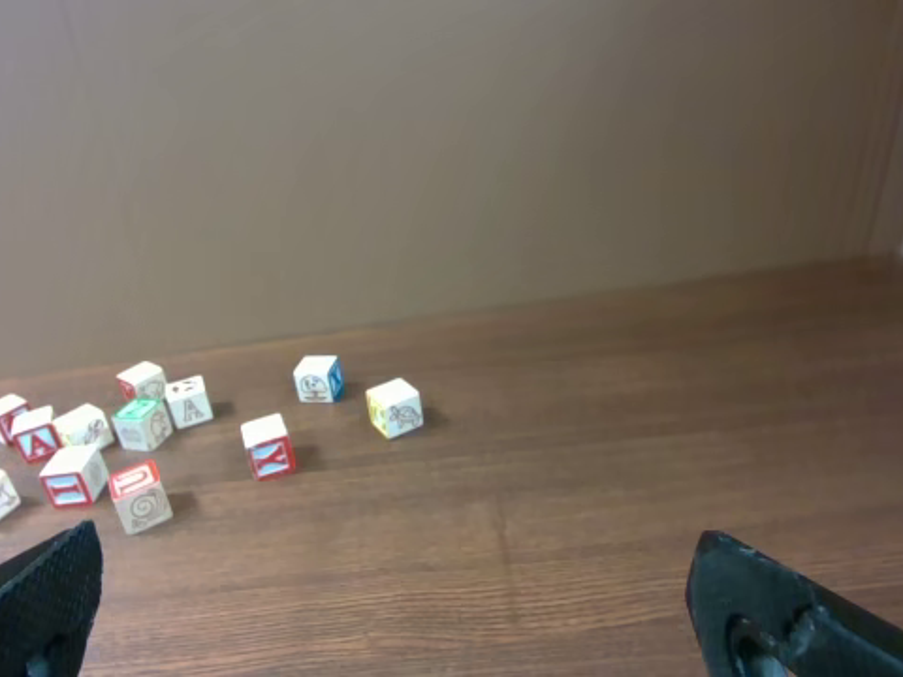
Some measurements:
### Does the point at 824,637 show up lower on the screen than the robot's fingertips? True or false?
true

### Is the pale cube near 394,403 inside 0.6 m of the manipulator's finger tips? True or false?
true

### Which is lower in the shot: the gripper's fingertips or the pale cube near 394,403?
the gripper's fingertips

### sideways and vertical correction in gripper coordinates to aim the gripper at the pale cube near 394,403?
left by 0.003 m, then down by 0.159 m

